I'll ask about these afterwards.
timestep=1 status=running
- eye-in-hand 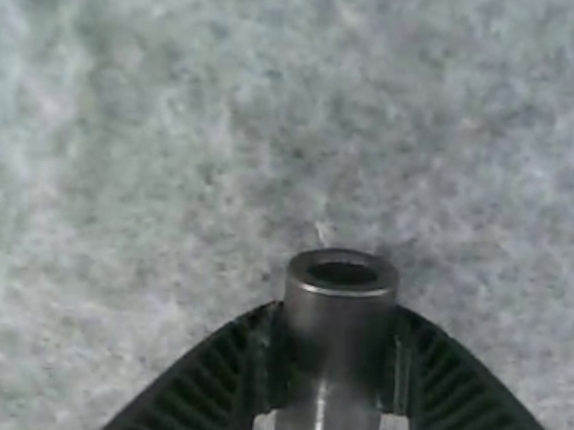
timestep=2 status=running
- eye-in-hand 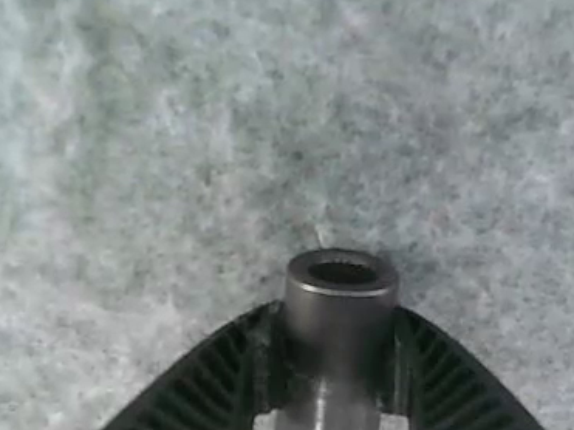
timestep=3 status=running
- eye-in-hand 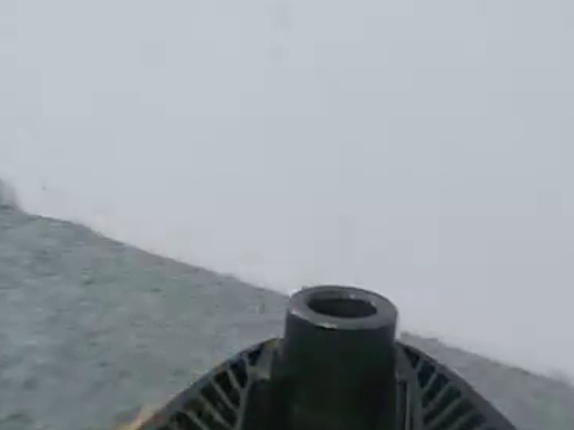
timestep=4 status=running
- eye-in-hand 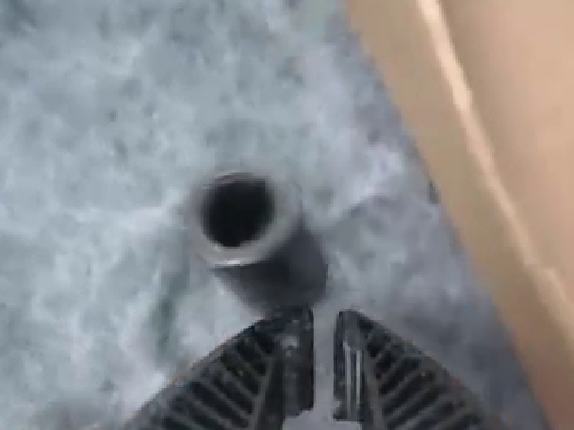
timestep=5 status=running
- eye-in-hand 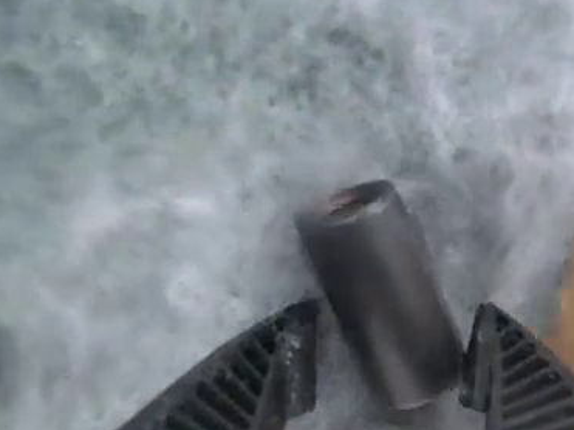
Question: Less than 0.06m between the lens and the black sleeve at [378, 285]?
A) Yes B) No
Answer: B

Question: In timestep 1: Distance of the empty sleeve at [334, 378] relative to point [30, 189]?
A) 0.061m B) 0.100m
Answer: A

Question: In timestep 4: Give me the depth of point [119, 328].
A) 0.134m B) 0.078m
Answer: A

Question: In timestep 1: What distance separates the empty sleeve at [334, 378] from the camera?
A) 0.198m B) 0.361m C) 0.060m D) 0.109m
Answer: D

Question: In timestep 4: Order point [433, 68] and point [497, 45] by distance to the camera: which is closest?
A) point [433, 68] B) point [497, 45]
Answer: A

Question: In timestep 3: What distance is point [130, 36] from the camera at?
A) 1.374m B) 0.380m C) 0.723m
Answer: B

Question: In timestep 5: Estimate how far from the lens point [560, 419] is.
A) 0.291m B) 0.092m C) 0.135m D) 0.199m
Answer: B

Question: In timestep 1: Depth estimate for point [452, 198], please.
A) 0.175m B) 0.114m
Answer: B

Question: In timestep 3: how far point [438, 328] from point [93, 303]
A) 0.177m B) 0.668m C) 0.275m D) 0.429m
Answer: A

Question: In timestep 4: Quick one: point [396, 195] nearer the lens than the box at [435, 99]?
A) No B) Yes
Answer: A

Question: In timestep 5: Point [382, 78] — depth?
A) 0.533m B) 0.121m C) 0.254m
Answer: B

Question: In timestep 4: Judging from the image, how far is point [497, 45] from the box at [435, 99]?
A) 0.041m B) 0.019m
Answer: A

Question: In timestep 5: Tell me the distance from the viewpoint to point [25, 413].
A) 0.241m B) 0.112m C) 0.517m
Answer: B

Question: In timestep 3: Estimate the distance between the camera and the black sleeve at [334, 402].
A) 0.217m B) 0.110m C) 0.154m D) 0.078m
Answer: B

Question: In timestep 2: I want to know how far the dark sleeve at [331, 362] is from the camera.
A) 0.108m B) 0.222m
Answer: A

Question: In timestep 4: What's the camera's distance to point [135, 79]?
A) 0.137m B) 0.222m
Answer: A

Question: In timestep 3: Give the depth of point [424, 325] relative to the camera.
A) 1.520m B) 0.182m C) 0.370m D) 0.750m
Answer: C

